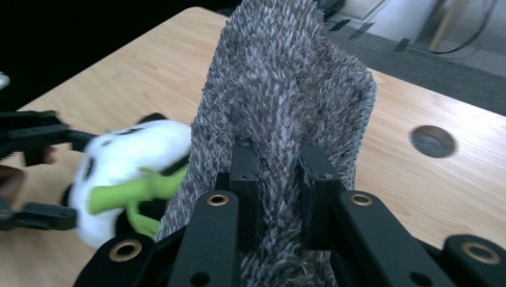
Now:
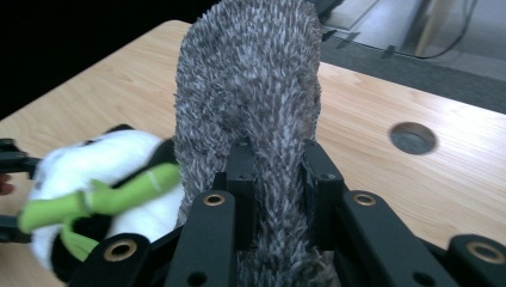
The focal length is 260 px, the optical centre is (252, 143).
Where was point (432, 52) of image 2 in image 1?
[447, 47]
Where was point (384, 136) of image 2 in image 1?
[405, 138]
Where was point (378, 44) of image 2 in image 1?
[392, 36]
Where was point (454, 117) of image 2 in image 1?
[473, 123]
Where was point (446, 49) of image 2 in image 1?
[462, 45]
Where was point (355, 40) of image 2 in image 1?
[368, 30]
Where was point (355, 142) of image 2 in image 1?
[377, 142]
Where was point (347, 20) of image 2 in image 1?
[362, 10]
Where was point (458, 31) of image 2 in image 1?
[476, 27]
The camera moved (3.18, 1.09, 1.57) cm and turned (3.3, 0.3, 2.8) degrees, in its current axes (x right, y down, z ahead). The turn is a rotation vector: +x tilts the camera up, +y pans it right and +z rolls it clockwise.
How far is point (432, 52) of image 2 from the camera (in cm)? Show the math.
Match in image 1: (447, 47)
Lens distortion: small
With the camera's turn undone = (447, 47) rotated by (-3.3, -0.3, -2.8) degrees = (437, 55)
Shift in x = 437 - 432 = 5 px, too small to triangulate
Depth by eye ≈ 134.7 cm
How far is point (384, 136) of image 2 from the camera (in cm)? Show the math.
Match in image 1: (405, 138)
Lens distortion: small
With the camera's turn undone = (405, 138) rotated by (-3.3, -0.3, -2.8) degrees = (403, 146)
Shift in x = 403 - 384 = 19 px
Pixels from centre = 403 - 252 = 151 px
Depth = (focal length · move right - pixels from centre · move ahead) / shift = (260 · 3.18 - 151 · 1.57) / 19 = (826.8 - 237.07) / 19 = 589.73 / 19 = 31.0 cm
